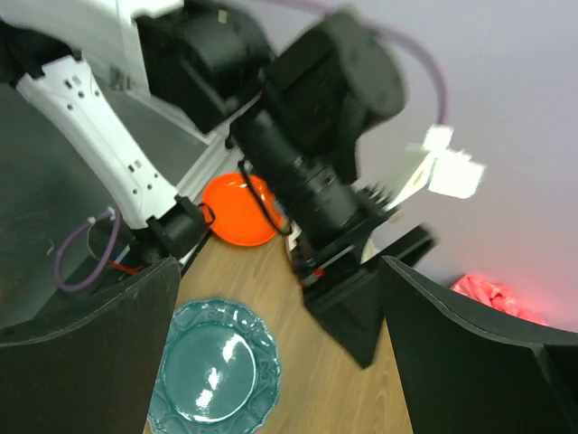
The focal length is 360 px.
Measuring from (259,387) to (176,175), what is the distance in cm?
38.4

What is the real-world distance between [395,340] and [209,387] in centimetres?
44.4

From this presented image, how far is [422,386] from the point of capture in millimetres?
100

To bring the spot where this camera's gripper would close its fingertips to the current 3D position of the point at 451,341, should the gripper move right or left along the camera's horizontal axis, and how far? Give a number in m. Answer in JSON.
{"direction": "right", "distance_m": 0.043}

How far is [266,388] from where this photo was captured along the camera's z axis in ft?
1.687

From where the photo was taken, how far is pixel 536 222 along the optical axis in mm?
598

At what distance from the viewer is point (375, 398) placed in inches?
23.34

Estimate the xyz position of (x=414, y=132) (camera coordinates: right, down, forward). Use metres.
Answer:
(0.194, -0.136, 0.555)

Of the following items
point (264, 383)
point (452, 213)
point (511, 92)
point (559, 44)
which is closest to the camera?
point (559, 44)

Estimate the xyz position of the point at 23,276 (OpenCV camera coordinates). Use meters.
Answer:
(-0.363, 0.077, 0.474)

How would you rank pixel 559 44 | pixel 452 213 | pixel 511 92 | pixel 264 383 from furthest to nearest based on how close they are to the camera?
1. pixel 452 213
2. pixel 264 383
3. pixel 511 92
4. pixel 559 44

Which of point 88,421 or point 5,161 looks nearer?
point 88,421

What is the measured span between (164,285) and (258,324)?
1.441ft

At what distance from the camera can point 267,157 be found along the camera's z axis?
0.250 metres

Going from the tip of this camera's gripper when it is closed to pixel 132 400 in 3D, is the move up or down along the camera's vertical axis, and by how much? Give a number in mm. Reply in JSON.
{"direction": "down", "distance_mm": 35}

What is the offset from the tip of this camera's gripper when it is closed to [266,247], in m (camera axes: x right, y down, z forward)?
(-0.039, 0.032, 0.500)

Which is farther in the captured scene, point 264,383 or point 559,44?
point 264,383

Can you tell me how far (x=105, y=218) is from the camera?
1.798 feet

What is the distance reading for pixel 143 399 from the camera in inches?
4.43

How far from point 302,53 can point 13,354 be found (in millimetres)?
188

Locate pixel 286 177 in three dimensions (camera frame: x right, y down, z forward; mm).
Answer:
(-3, -29, 253)

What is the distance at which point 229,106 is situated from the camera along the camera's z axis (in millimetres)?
233

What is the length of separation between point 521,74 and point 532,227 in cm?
28.7

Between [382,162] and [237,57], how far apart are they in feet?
1.416

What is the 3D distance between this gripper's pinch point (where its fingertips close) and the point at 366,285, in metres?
0.109

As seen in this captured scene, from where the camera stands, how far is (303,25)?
0.497 meters

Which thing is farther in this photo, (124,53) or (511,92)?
(511,92)
